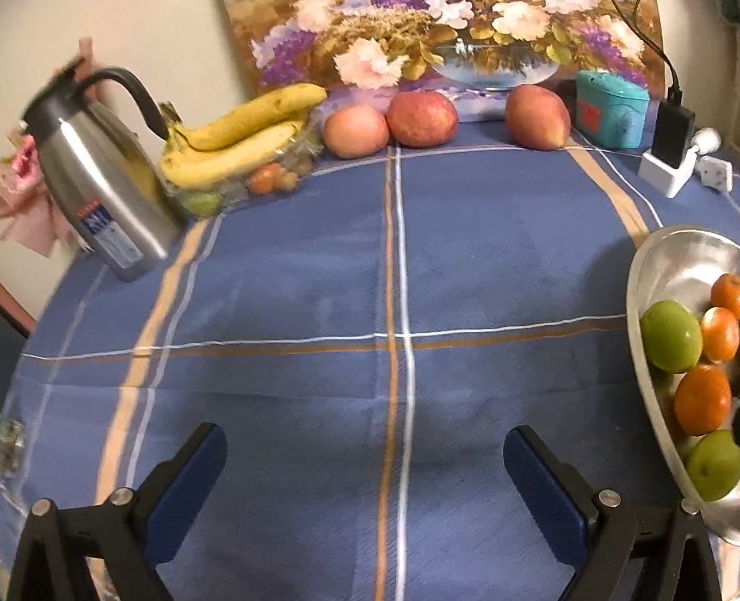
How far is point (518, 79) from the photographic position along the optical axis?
0.322 metres

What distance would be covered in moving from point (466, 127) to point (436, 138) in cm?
7.4

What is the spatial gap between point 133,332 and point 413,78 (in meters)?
0.422

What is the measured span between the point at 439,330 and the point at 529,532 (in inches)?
5.01

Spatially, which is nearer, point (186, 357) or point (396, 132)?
point (186, 357)

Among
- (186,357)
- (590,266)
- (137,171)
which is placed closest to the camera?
(590,266)

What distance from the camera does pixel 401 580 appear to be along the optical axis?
0.116 metres

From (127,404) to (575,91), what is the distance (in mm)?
604

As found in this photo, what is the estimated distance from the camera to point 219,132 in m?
0.319

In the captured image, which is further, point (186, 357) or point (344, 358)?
point (186, 357)

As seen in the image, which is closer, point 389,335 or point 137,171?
point 389,335

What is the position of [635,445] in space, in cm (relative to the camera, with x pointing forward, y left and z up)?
(12.5, -14.5, -7.4)

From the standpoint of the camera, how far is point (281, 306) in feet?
0.786

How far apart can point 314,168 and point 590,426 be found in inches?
14.14

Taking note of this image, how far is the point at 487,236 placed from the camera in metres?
0.238

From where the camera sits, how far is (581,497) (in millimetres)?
60

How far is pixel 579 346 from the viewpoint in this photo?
0.169 m

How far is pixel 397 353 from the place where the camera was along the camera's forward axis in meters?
0.196

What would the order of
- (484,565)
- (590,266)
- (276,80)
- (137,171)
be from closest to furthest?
(484,565), (590,266), (137,171), (276,80)

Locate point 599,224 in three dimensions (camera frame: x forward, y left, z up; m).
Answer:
(0.219, -0.185, 0.065)

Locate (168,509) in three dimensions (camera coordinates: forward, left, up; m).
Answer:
(0.060, 0.050, -0.051)

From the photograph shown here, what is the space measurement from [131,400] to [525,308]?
0.307 metres

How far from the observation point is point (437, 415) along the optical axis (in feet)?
0.547
